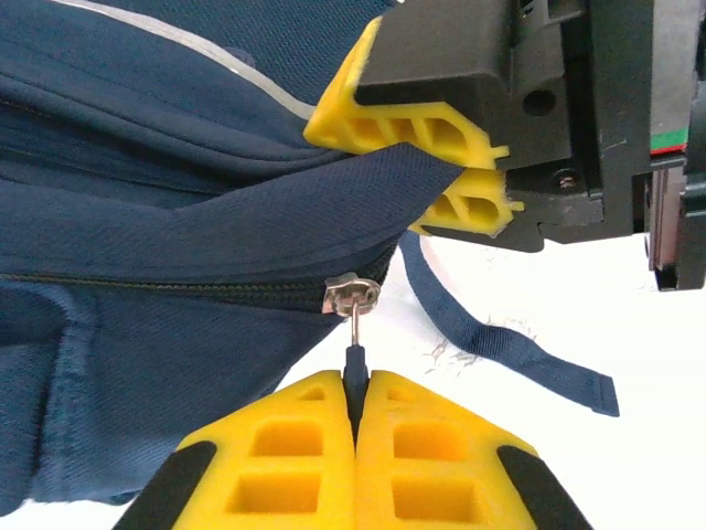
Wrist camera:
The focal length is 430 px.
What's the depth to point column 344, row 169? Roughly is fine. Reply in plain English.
The camera sees point column 344, row 169 at a depth of 10 cm.

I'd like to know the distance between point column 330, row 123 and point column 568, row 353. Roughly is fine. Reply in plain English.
Taking depth into account, point column 330, row 123 and point column 568, row 353 are 21 cm apart.

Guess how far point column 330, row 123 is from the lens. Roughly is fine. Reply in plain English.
The camera depth at point column 330, row 123 is 11 cm.

